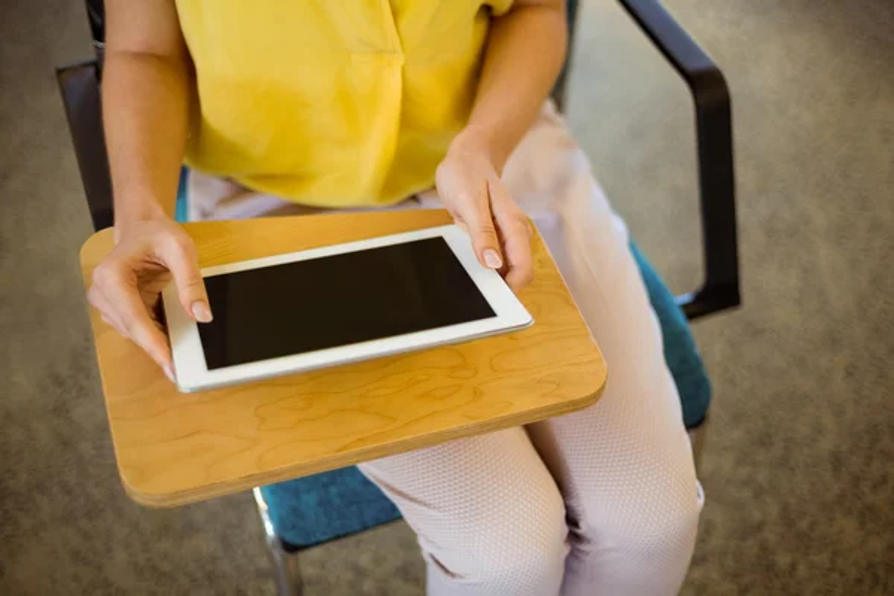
Work out how far the blue seat cushion @ [370, 505] is from the camera's viewpoint.
[A] 2036 mm [B] 1107 mm
=> B
What would you say the width of the blue seat cushion @ [370, 505] is?
[A] 83 mm [B] 38 mm [C] 182 mm [D] 399 mm
=> D
What's the end-to-end length of the white tablet?
[A] 244 mm [B] 111 mm
=> A
Could you tell me how far apart the white tablet @ [338, 309] and the blue seat cushion @ [370, 505] really are?
[A] 168 mm [B] 109 mm [C] 259 mm [D] 71 mm
=> C
What depth does the camera see the white tablet at?
[A] 1781 mm [B] 917 mm
=> B
